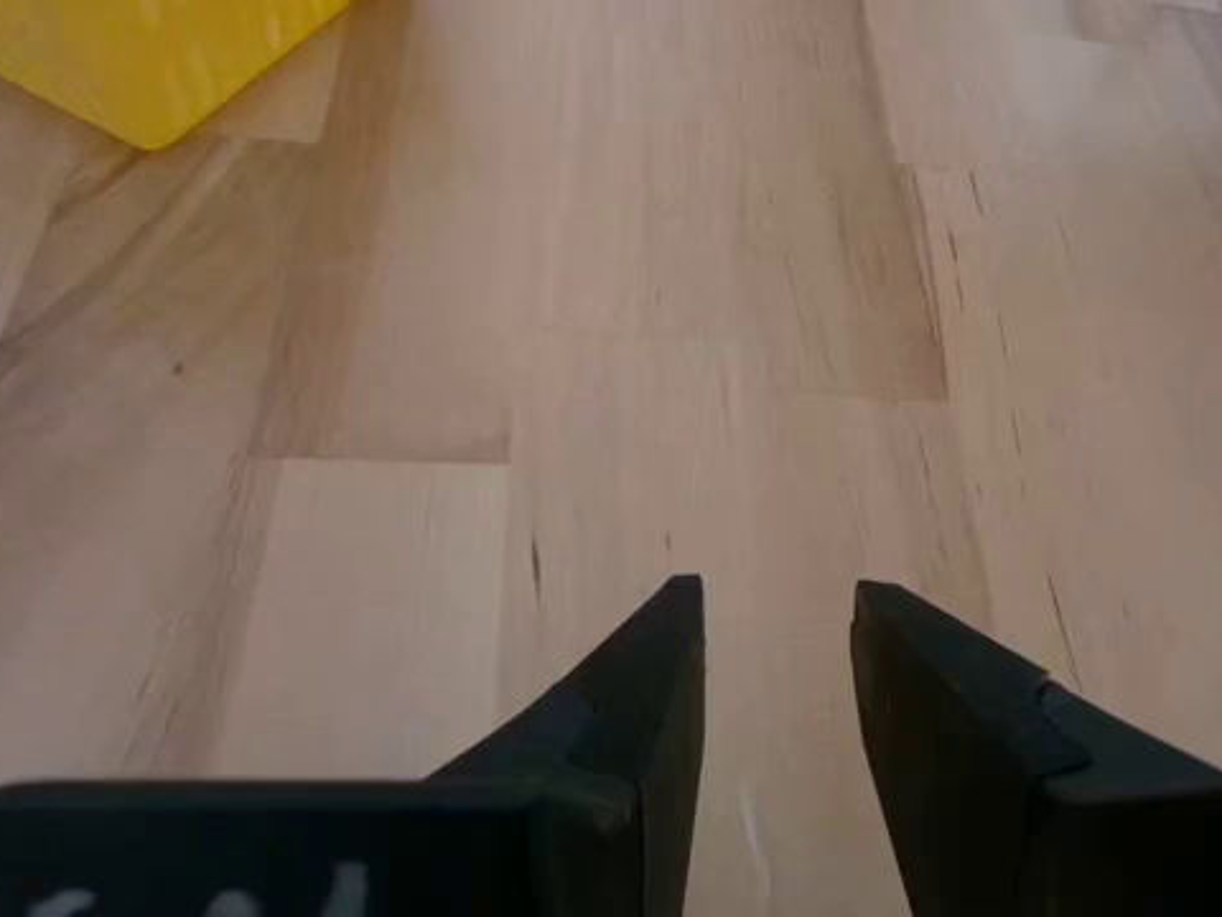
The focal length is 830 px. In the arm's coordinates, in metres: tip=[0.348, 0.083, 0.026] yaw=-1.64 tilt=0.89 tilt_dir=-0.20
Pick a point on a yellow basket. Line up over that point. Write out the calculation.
Yellow basket: pixel (136, 62)
Where the gripper would land: (730, 684)
Error right in the image: about -0.118 m
Error up in the image: about 0.103 m
Image right, in the arm's axes = (cos(yaw), sin(yaw)) = (cos(-1.64), sin(-1.64)) = (-0.069, -0.998)
Image up, in the arm's axes = (-sin(yaw), cos(yaw)) = (0.998, -0.069)
Move = error right * image right + error up * image up = -0.118 * (-0.069, -0.998) + 0.103 * (0.998, -0.069) = (0.111, 0.111) m
Goal = tip + move = (0.348, 0.083) + (0.111, 0.111) = (0.459, 0.194) m
Length of the move = sqrt(0.111^2 + 0.111^2) = 0.157 m
Lined up to begin with (within 0.02 m)? 0.157 >= 0.02, so no
